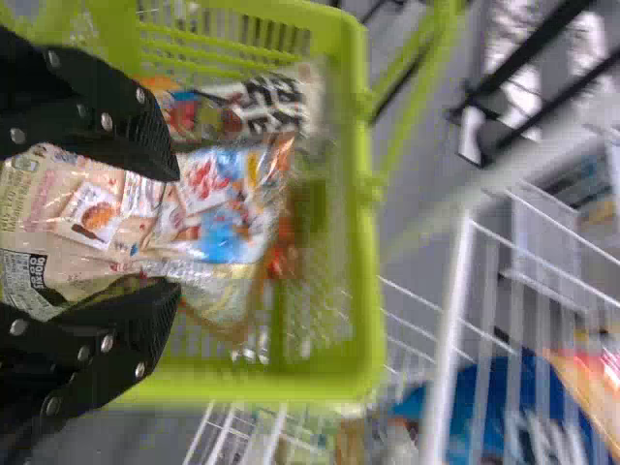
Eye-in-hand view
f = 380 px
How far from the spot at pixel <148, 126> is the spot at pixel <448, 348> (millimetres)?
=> 200
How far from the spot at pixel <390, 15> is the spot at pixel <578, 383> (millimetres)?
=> 2215
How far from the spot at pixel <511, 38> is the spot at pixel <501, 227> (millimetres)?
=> 1579
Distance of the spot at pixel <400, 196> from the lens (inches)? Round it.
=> 64
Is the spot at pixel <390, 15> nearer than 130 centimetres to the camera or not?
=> nope
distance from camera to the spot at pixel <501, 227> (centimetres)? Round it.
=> 174
